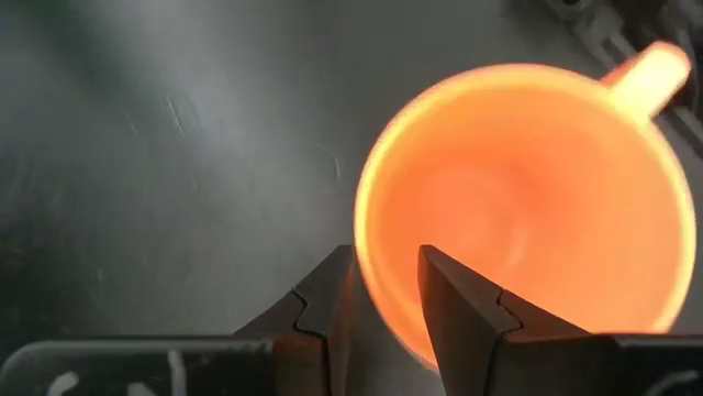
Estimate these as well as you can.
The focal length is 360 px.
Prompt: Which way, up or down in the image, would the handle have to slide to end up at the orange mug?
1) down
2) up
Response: 1)

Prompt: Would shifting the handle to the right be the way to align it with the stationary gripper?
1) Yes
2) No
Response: 2)

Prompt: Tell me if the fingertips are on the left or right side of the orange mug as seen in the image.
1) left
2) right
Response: 1)

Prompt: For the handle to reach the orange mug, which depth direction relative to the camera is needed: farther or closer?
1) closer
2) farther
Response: 2)

